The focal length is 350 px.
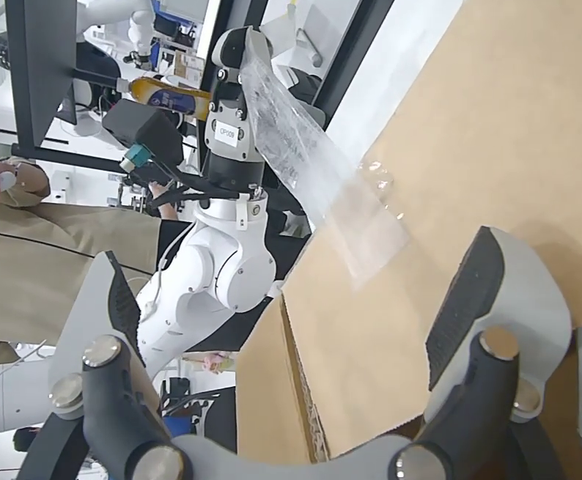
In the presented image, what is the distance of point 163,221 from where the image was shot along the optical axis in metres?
0.850

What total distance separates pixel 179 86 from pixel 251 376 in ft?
2.185

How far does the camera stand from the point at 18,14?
1.538 feet

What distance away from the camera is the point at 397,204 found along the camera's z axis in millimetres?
158

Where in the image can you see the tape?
[319,175]

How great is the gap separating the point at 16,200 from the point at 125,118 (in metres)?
0.691

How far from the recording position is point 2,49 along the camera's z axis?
48.61 inches

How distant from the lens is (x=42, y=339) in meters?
0.727

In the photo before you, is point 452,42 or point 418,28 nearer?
point 452,42

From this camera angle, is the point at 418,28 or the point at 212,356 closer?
the point at 418,28

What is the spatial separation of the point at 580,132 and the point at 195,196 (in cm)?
30.5

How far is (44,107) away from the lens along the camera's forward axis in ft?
2.068

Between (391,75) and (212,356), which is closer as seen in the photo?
(391,75)

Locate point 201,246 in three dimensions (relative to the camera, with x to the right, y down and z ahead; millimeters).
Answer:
(-94, 9, 383)

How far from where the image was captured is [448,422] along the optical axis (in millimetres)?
64

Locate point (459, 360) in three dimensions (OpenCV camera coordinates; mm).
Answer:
(35, 26, 74)

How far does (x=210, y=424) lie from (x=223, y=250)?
3.633 ft

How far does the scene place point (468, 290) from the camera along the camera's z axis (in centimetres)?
8.6
